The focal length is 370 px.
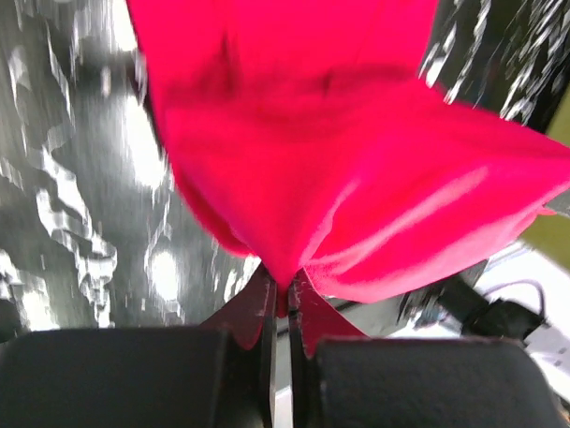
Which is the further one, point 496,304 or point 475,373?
point 496,304

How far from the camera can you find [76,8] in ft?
0.583

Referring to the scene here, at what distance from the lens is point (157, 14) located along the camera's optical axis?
0.193m

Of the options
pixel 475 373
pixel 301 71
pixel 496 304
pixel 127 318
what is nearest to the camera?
pixel 475 373

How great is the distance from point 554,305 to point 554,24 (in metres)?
0.587

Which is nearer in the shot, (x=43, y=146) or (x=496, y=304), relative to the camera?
(x=43, y=146)

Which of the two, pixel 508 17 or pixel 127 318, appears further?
pixel 508 17

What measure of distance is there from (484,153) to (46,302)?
11.55 inches

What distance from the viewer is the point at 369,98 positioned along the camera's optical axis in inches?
10.14

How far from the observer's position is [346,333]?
0.077m

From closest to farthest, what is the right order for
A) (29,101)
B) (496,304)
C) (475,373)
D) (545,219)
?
(475,373) → (29,101) → (545,219) → (496,304)

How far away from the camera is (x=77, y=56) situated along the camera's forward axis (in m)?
0.188

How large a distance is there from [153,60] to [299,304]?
6.75 inches

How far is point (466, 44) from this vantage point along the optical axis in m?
0.330

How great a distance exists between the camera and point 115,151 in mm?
223

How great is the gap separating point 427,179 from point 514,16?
280 mm

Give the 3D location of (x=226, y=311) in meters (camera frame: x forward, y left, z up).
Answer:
(0.088, 0.014, -0.024)

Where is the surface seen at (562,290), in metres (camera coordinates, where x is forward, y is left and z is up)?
(0.721, -0.562, -0.155)

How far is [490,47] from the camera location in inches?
13.77

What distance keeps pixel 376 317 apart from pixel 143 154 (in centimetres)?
41.5

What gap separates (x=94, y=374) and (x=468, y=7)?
37.6cm

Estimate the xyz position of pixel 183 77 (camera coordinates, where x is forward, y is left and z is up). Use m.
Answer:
(0.214, 0.059, 0.080)

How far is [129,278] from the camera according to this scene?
27.8 cm
